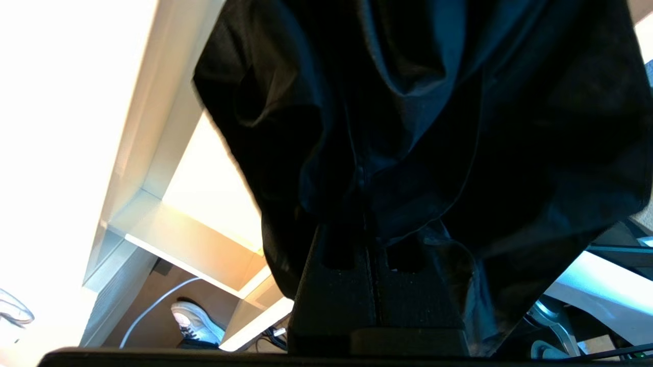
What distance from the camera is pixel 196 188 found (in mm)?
410

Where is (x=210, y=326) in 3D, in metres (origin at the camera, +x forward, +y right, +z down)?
(1.233, -0.439, 0.534)

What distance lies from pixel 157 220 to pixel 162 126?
0.473 ft

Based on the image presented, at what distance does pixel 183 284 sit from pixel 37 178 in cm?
100.0

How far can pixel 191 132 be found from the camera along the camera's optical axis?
1.160 ft

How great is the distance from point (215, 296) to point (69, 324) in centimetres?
75.5

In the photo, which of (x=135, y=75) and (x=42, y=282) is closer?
(x=135, y=75)

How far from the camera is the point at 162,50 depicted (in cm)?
20.4

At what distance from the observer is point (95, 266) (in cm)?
36.6

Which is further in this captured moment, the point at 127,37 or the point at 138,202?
the point at 138,202

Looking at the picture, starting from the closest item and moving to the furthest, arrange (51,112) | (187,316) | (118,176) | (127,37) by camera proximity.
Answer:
(127,37)
(51,112)
(118,176)
(187,316)

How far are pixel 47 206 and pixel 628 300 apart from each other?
0.676 meters

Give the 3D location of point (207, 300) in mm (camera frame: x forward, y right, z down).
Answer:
(1195, -434, 423)

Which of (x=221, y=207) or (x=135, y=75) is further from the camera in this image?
(x=221, y=207)

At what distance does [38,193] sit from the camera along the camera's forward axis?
265 millimetres

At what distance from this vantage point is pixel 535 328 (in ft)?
1.860

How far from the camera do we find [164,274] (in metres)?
1.132

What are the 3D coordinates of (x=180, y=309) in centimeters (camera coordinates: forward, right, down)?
(118.7, -53.2, 45.4)

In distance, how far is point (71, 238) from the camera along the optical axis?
29.6cm

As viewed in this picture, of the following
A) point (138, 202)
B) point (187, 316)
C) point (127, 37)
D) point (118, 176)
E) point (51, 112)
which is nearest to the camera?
point (127, 37)

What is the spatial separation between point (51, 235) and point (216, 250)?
0.594 ft

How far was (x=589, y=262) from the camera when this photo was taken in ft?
1.430

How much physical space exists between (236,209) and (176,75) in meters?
0.191
